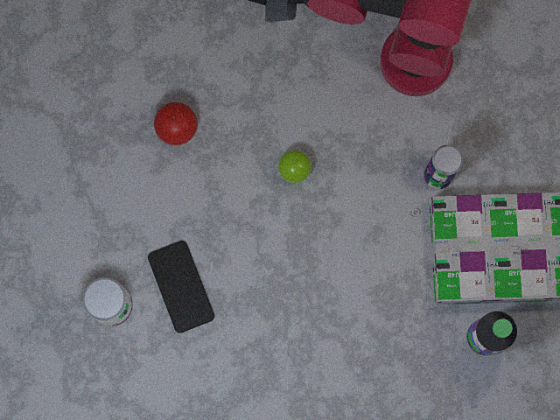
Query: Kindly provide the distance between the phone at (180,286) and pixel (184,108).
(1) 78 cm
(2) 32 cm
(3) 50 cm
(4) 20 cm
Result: (2) 32 cm
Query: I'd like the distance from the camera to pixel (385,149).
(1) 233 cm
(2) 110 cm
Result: (1) 233 cm
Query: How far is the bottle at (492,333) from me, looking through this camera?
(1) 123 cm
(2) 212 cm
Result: (2) 212 cm
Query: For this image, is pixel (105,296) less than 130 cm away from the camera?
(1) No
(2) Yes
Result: (1) No
